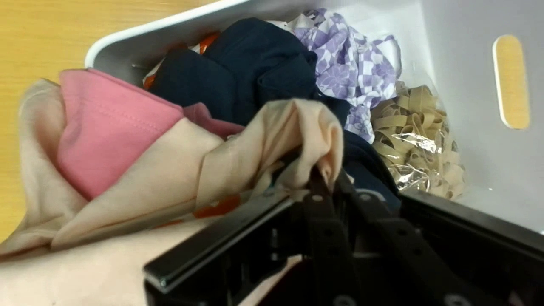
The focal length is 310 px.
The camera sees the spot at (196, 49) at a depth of 28.6 centimetres.
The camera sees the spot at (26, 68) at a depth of 35.7 centimetres.
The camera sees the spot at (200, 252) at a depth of 9.1 centimetres.
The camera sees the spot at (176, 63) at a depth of 23.0 centimetres.
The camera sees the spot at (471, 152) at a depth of 42.0 centimetres.
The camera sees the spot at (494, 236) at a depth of 9.8 centimetres.
